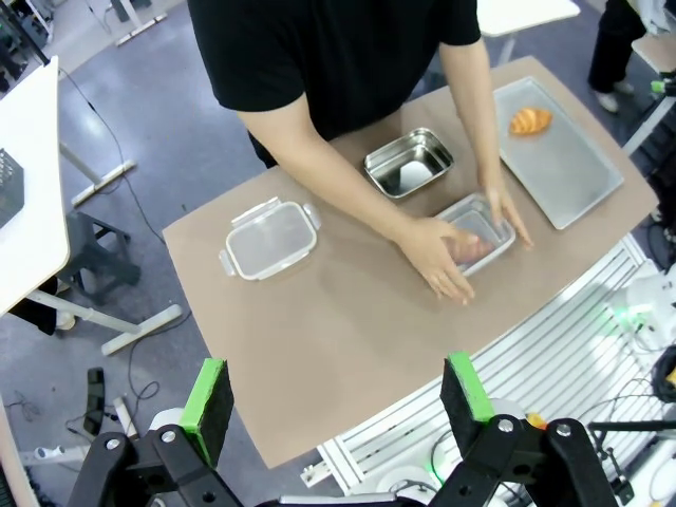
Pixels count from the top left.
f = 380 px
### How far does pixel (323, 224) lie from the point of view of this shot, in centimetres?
83.7 cm

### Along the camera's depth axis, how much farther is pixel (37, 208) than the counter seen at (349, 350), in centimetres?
19.4 cm

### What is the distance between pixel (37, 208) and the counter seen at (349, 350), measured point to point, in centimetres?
104.5 cm

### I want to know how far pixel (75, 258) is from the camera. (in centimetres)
138.6 cm

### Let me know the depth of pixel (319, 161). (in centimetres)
63.3 cm

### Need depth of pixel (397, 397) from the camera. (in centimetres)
70.6 cm

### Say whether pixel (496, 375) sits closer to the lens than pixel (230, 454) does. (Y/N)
Y

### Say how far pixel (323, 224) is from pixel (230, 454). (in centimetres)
125.4 cm

